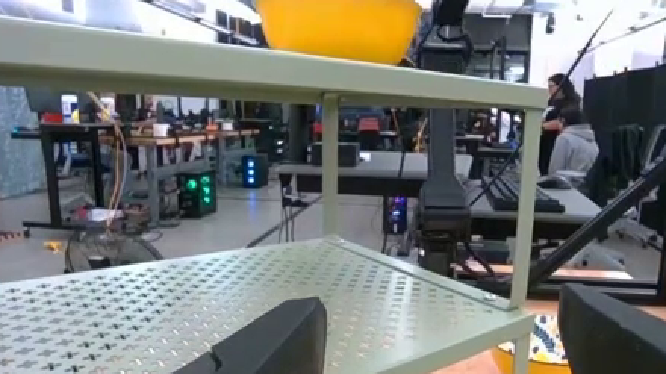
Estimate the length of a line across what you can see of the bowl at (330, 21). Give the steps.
Real span ≈ 10.9 cm
Opposite edges: (258, 11), (415, 31)
Span in the image = sqrt((415 - 258)^2 + (31 - 11)^2) = 158 px
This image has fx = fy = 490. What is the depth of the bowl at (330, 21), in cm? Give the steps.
Depth = focal length * real span / span in the image = 490 * 10.9 / 158 = 33.8 cm
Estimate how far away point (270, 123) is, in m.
4.747
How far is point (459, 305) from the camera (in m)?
0.312
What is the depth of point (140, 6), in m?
4.213
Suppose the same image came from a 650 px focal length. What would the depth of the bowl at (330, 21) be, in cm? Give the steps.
Depth = focal length * real span / span in the image = 650 * 10.9 / 158 = 44.8 cm
